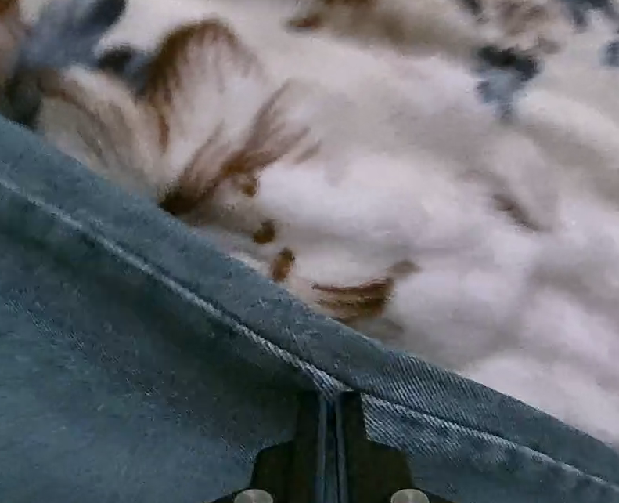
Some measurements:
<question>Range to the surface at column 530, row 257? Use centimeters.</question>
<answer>12.9 cm</answer>
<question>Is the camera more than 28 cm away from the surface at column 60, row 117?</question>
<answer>No</answer>
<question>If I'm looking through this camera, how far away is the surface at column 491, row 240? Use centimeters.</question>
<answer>12.7 cm</answer>
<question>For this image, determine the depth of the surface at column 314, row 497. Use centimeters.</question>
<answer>7.6 cm</answer>
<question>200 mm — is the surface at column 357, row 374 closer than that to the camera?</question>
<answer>Yes</answer>
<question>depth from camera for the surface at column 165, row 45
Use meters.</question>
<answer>0.117 m</answer>
